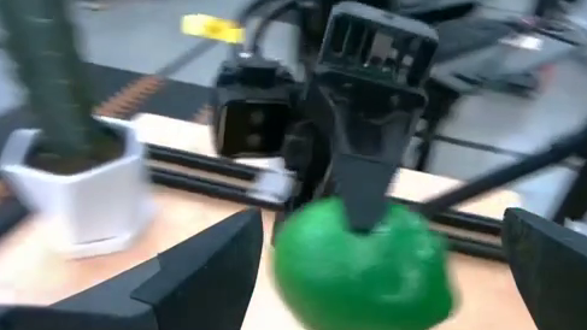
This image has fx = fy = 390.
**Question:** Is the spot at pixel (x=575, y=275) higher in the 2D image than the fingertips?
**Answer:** No.

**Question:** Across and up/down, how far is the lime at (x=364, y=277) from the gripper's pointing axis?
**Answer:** Shift 0.3 cm to the left and 3.6 cm down.

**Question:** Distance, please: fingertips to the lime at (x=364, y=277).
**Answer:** About 4.6 cm straight-line.

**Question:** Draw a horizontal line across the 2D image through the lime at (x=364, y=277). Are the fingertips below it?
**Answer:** No.

